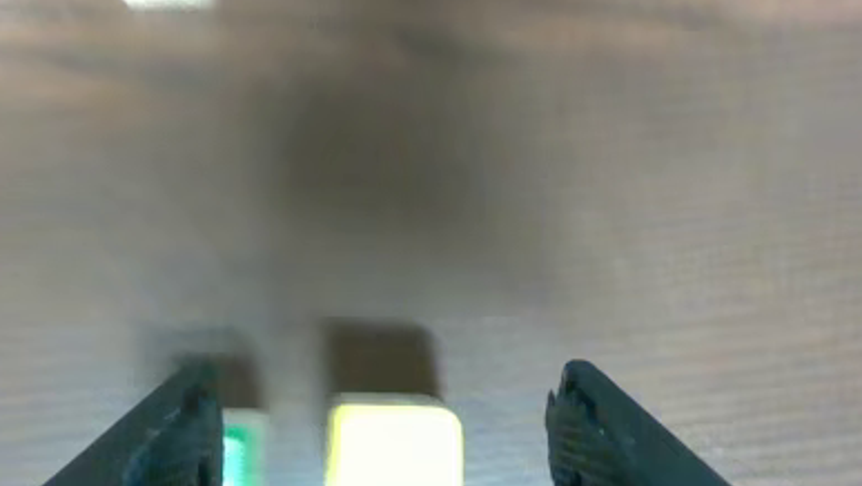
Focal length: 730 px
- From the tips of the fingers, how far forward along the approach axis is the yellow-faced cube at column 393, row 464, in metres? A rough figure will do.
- approximately 0.05 metres
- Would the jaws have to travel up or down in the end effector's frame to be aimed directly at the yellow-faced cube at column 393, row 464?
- down
